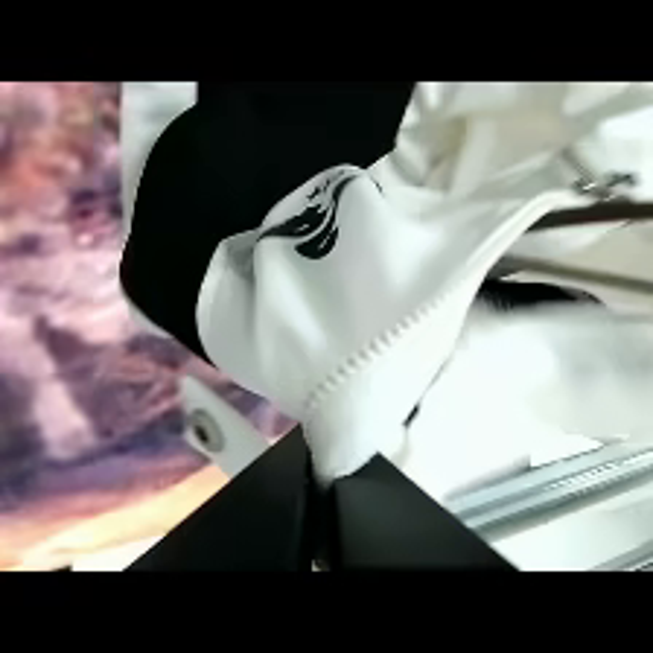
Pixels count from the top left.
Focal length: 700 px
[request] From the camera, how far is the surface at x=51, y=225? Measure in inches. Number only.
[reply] 13.0
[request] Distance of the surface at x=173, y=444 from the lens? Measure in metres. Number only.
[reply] 0.381
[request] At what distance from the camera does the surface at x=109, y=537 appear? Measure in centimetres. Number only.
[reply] 37.5
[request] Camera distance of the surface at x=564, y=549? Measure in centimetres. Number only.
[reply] 55.3
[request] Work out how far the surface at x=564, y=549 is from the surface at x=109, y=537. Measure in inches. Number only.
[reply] 14.3
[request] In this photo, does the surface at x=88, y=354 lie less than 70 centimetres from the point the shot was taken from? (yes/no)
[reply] yes
